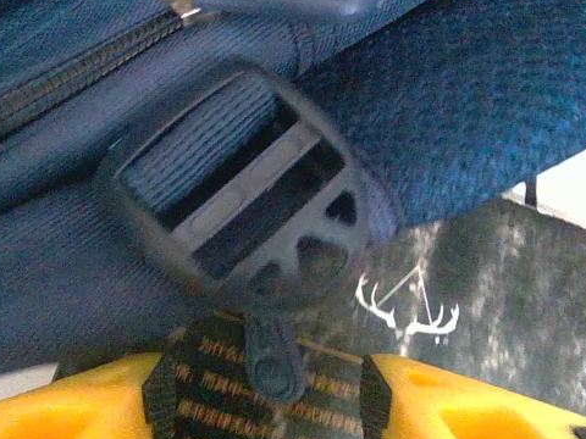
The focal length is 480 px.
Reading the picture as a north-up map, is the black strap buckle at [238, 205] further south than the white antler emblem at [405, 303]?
no
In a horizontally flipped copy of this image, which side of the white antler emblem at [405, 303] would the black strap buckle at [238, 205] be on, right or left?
right
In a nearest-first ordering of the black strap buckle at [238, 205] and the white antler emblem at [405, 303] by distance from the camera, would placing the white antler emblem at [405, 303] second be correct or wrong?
correct
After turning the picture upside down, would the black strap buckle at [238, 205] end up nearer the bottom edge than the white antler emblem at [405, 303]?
yes
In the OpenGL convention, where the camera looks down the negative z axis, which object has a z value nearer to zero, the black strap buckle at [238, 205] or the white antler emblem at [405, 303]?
the black strap buckle
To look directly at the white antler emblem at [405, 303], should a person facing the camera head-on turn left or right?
left
